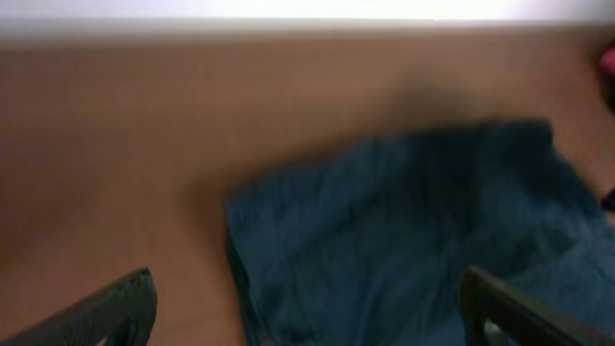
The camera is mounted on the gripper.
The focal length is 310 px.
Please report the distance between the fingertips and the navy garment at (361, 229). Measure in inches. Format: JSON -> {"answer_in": 9.3}
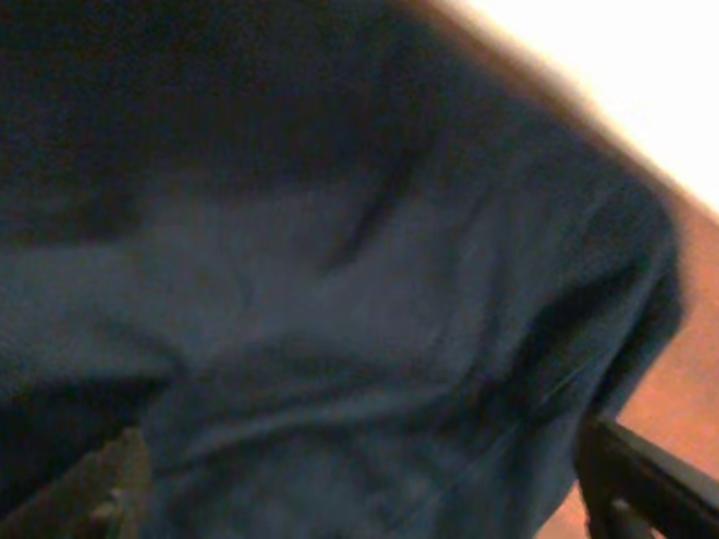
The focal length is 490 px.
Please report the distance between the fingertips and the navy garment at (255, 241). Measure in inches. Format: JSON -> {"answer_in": 4.4}
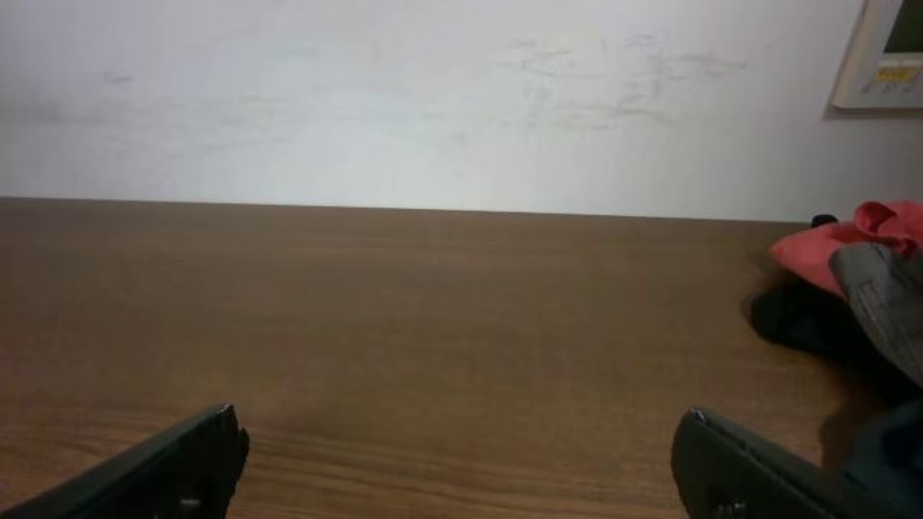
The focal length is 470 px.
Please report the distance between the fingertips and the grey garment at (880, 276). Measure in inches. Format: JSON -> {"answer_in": 16.0}
